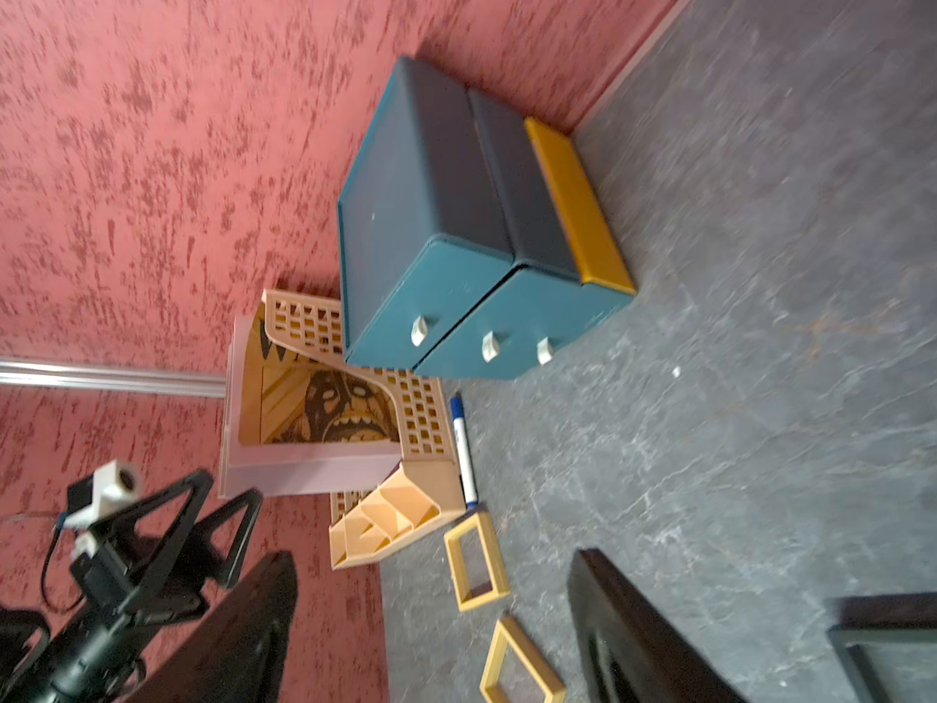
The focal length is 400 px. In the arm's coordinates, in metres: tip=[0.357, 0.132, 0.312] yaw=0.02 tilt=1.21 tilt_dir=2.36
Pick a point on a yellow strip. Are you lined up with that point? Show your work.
Yellow strip: at (575, 200)
Going straight down, the gripper lands at: (886, 514)
Offset right in the image ~ -0.144 m
Offset up in the image ~ 0.260 m
Image right, in the arm's axes = (cos(yaw), sin(yaw)) = (cos(0.02), sin(0.02)) = (1.000, 0.020)
Image up, in the arm's axes = (-sin(yaw), cos(yaw)) = (-0.020, 1.000)
Move = offset right * image right + offset up * image up = -0.144 * (1.000, 0.020) + 0.260 * (-0.020, 1.000) = (-0.149, 0.257) m
Goal = tip + move = (0.357, 0.132) + (-0.149, 0.257) = (0.208, 0.389) m
Distance to move = sqrt((-0.149)**2 + 0.257**2) = 0.297 m
Lined up (within 0.02 m)? 0.297 >= 0.02, so no
